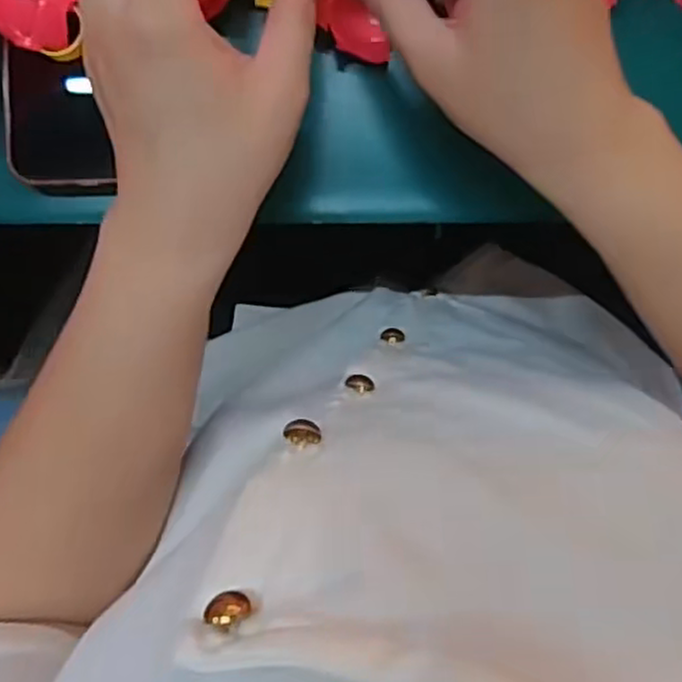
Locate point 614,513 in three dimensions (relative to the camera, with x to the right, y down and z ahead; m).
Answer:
(0.082, 0.049, 0.220)

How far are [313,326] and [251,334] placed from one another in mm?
47

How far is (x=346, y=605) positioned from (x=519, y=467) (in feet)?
0.250

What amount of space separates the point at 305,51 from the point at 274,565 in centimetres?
17.9

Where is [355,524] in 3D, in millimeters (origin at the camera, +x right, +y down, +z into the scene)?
(5, 52, 224)

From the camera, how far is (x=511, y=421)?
0.278 meters

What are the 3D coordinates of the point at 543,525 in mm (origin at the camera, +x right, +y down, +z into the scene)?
(60, 51, 217)

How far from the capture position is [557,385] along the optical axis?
31.6cm

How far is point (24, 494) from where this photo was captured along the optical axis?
31.5cm

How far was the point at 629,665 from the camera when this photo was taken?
17.9 centimetres

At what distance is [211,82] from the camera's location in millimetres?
242

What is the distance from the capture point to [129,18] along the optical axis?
0.234 meters

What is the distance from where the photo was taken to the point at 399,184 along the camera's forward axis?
40.0 cm

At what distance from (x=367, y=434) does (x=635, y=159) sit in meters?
0.145

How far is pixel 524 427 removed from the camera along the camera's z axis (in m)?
0.272

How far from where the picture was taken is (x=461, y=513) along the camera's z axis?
225 millimetres
